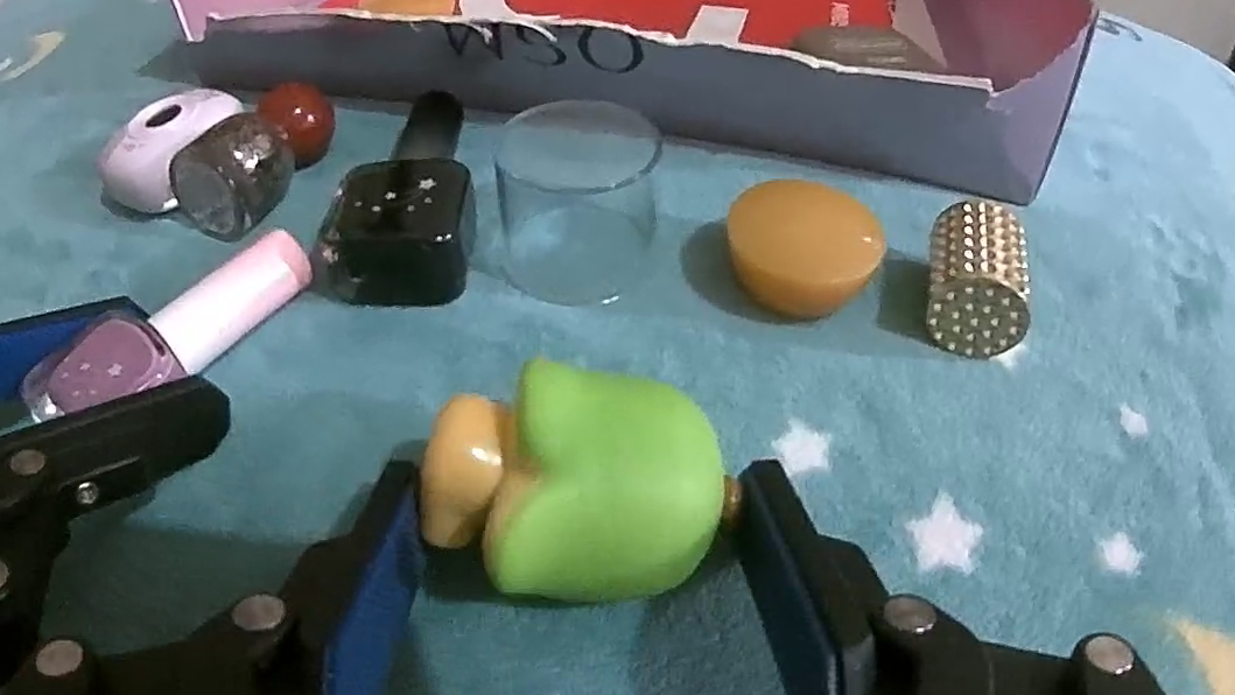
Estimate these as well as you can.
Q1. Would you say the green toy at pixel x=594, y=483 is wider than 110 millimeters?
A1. nope

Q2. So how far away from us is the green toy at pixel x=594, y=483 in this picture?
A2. Roughly 0.099 meters.

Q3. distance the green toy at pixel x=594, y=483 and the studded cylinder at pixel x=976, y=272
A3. Just about 0.097 meters.

